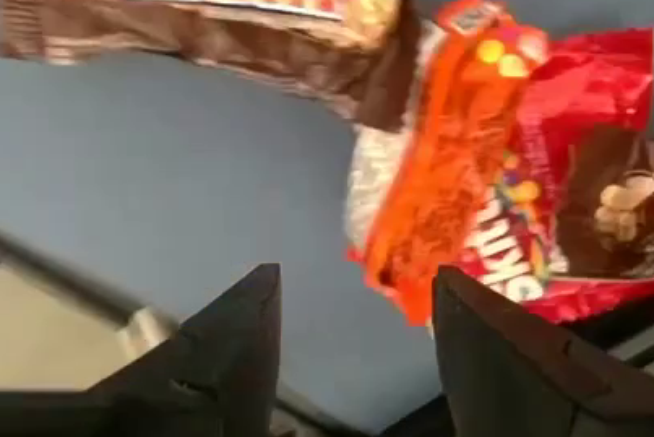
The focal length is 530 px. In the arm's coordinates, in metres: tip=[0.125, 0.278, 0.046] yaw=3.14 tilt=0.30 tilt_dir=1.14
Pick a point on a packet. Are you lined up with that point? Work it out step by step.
Packet: at (270, 0)
Where the gripper would land: (366, 217)
Offset right in the picture ≈ -0.024 m
Offset up in the picture ≈ 0.047 m
Picture right, in the arm's axes = (cos(yaw), sin(yaw)) = (cos(3.14), sin(3.14)) = (-1.000, 0.002)
Picture up, in the arm's axes = (-sin(yaw), cos(yaw)) = (-0.002, -1.000)
Move = offset right · picture right + offset up · picture up = -0.024 · (-1.000, 0.002) + 0.047 · (-0.002, -1.000) = (0.024, -0.047) m
New position = tip + move = (0.125, 0.278) + (0.024, -0.047) = (0.149, 0.231) m
Length of the move = √(0.024² + (-0.047)²) = 0.053 m
Lined up (within 0.02 m)? 0.053 ≥ 0.02, so no
